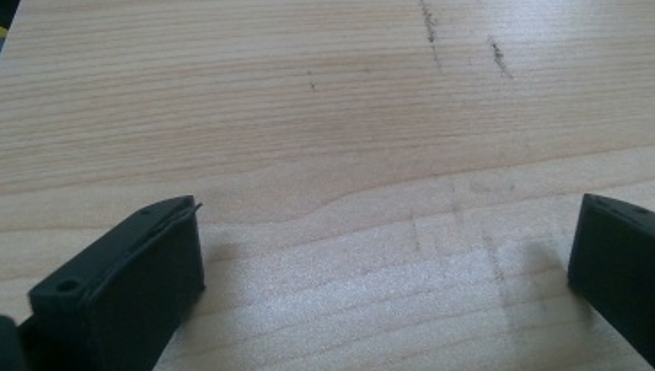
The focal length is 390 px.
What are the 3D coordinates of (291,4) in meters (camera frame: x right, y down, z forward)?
(-0.013, -0.068, 0.144)

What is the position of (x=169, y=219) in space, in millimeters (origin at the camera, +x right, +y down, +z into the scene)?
(-31, 7, 77)

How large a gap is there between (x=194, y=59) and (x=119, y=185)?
0.050 m

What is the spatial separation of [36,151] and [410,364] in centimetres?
12.3

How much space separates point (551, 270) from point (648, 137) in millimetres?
57

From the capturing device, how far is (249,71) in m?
0.131

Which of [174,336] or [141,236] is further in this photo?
[174,336]

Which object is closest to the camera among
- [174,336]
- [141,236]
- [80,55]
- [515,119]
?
[141,236]

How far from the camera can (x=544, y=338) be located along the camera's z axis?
8.9cm

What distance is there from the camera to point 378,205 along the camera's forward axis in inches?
4.19

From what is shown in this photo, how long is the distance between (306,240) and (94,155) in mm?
70

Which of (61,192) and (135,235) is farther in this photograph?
(61,192)

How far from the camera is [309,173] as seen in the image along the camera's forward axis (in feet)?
0.368

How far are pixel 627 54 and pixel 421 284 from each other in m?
0.111

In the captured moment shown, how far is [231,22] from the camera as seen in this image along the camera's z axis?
0.464ft

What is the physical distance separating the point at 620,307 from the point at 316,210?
71 mm

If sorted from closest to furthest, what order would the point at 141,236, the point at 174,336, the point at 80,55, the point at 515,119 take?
the point at 141,236 < the point at 174,336 < the point at 515,119 < the point at 80,55

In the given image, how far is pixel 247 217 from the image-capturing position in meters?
0.107

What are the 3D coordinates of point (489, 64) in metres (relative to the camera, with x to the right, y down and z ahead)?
(0.055, -0.041, 0.128)

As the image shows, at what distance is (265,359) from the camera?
0.295 ft

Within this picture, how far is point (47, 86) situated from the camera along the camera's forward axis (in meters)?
0.132

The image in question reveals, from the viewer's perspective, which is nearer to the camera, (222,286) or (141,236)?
(141,236)

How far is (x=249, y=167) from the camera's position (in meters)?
0.114
